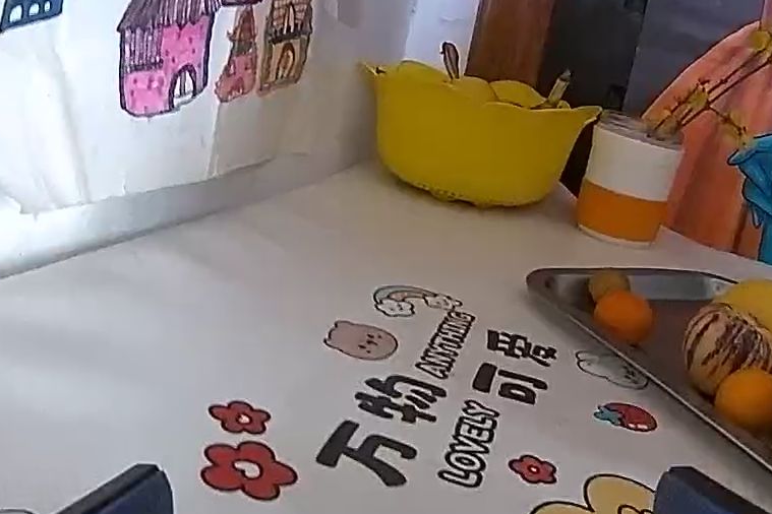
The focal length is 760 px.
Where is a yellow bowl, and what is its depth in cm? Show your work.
Pixel: (449, 142)
Edges: (376, 123), (566, 161)
Size in pixels = √((566 - 376)² + (161 - 123)²) = 194 px
Actual size ≈ 16.3 cm
Depth = focal length × actual size / size in pixels = 760 × 16.3 / 194 = 63.9 cm
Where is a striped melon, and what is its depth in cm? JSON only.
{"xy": [725, 339], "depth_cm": 33.8}
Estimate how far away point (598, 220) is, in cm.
63.2
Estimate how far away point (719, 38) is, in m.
0.880
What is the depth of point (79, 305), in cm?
28.5
